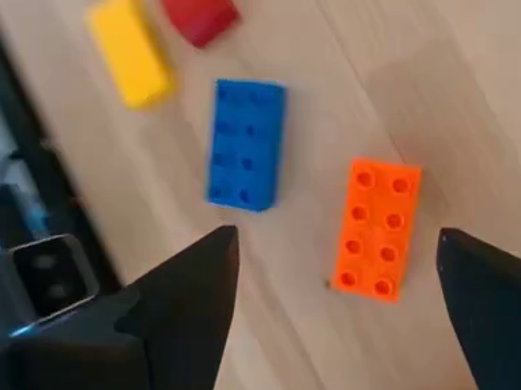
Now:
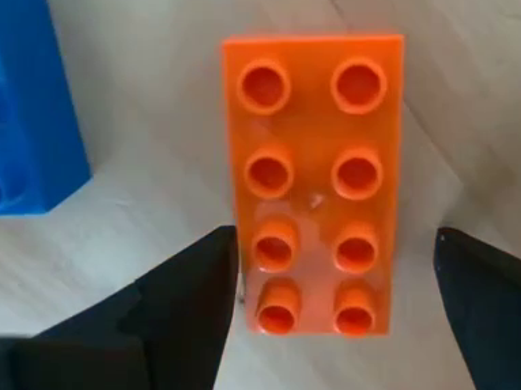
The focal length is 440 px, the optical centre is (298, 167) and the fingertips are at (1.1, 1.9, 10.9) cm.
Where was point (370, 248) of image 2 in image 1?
[394, 254]
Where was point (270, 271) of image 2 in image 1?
[349, 255]
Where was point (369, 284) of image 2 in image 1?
[391, 271]
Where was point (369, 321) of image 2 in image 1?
[388, 290]
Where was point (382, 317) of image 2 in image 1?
[395, 289]
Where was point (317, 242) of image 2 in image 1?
[372, 246]
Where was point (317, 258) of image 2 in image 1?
[371, 253]
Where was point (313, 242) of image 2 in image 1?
[371, 246]
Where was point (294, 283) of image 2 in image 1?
[358, 263]
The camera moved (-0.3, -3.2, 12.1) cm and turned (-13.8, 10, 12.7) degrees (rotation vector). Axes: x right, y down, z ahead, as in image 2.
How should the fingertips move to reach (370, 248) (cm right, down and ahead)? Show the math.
Same point in image 1: (394, 254)
Lens distortion: small
Corrected for the turn = (394, 254) rotated by (13.8, -10, -12.7) degrees = (320, 133)
Disparity in y = 133 - 248 = -115 px
Pixels from centre = 133 - 167 = -34 px
Depth = (focal length * move down - pixels from centre * move ahead) / disparity = (440 * (-3.2) - (-34) * 12.1) / (-115) = (-1408 - (-411.4)) / (-115) = -996.6 / (-115) = 8.7 cm
Right of the camera = (x - centre x) * depth / focal length = (370 - 298) * 8.7 / 440 = 1.4 cm
Down from the camera = (y - centre y) * depth / focal length = (248 - 167) * 8.7 / 440 = 1.6 cm
Offset = (right, down, depth) - fingertips = (1.4, 1.6, 8.7) - (1.1, 1.9, 10.9) = (0.3, -0.3, -2.2) cm
Between the fingers? maybe
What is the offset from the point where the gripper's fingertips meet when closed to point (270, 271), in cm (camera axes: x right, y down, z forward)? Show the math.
Same point in image 1: (349, 255)
Lens distortion: small
Corrected for the turn = (349, 255) rotated by (13.8, -10, -12.7) degrees = (278, 144)
Disparity in y = 144 - 271 = -127 px
Pixels from centre = 144 - 167 = -23 px
Depth = (focal length * move down - pixels from centre * move ahead) / disparity = (440 * (-3.2) - (-23) * 12.1) / (-127) = (-1408 - (-278.3)) / (-127) = -1129.7 / (-127) = 8.9 cm
Right of the camera = (x - centre x) * depth / focal length = (270 - 298) * 8.9 / 440 = -0.6 cm
Down from the camera = (y - centre y) * depth / focal length = (271 - 167) * 8.9 / 440 = 2.1 cm
Offset = (right, down, depth) - fingertips = (-0.6, 2.1, 8.9) - (1.1, 1.9, 10.9) = (-1.7, 0.2, -2.0) cm
Between the fingers? yes
